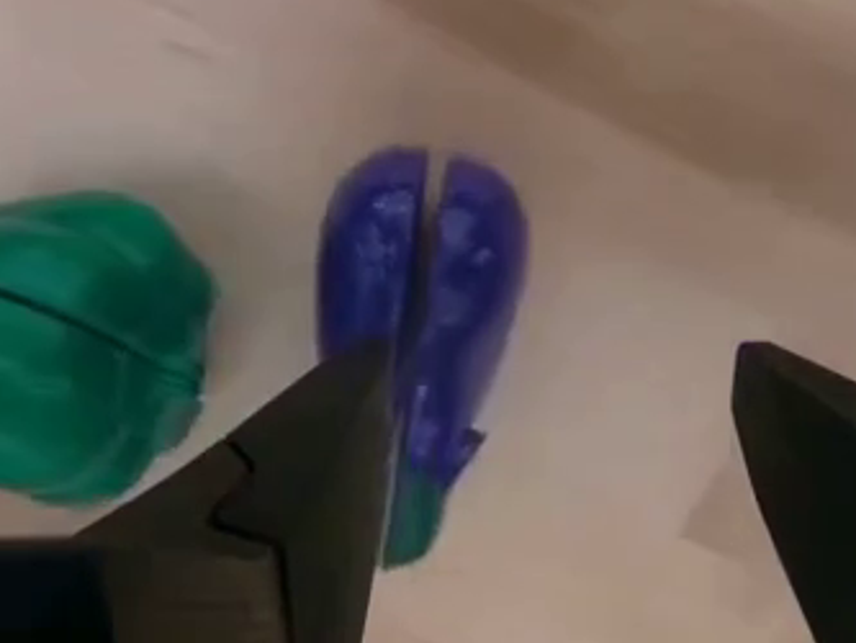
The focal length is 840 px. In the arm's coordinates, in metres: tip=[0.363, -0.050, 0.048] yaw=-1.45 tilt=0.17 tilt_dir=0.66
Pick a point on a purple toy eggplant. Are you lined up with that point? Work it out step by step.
Purple toy eggplant: pixel (417, 286)
Where the gripper would land: (556, 279)
Gap right in the picture ≈ -0.020 m
Gap up in the picture ≈ 0.007 m
Picture right, in the arm's axes = (cos(yaw), sin(yaw)) = (cos(-1.45), sin(-1.45)) = (0.121, -0.993)
Picture up, in the arm's axes = (-sin(yaw), cos(yaw)) = (0.993, 0.121)
Move = gap right × picture right + gap up × picture up = -0.020 × (0.121, -0.993) + 0.007 × (0.993, 0.121) = (0.005, 0.021) m
Goal = tip + move = (0.363, -0.050) + (0.005, 0.021) = (0.368, -0.029) m
Distance to move = √(0.005² + 0.021²) = 0.022 m
Lined up (within 0.02 m)? 0.022 ≥ 0.02, so no
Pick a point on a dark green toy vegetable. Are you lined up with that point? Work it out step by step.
Dark green toy vegetable: pixel (34, 325)
Where the gripper would land: (556, 279)
Gap right in the picture ≈ -0.072 m
Gap up in the picture ≈ 0.005 m, ignoring height (the point only appears below the landing spot because of the viewpoint)
Picture right, in the arm's axes = (cos(yaw), sin(yaw)) = (cos(-1.45), sin(-1.45)) = (0.121, -0.993)
Picture up, in the arm's axes = (-sin(yaw), cos(yaw)) = (0.993, 0.121)
Move = gap right × picture right + gap up × picture up = -0.072 × (0.121, -0.993) + 0.005 × (0.993, 0.121) = (-0.004, 0.072) m
Goal = tip + move = (0.363, -0.050) + (-0.004, 0.072) = (0.359, 0.022) m
Distance to move = √((-0.004)² + 0.072²) = 0.072 m
Lined up (within 0.02 m)? 0.072 ≥ 0.02, so no
